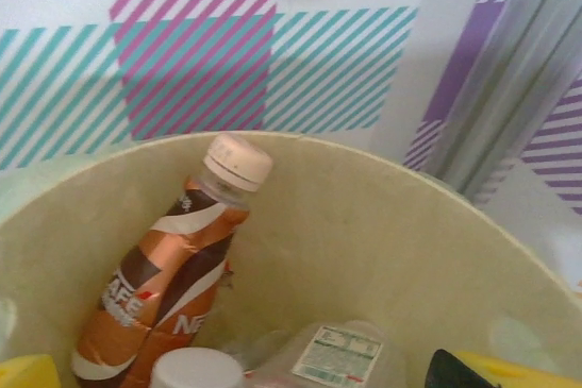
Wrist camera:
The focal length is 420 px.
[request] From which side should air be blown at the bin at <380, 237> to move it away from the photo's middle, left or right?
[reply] left
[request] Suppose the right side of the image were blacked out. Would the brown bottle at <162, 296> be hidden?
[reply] no
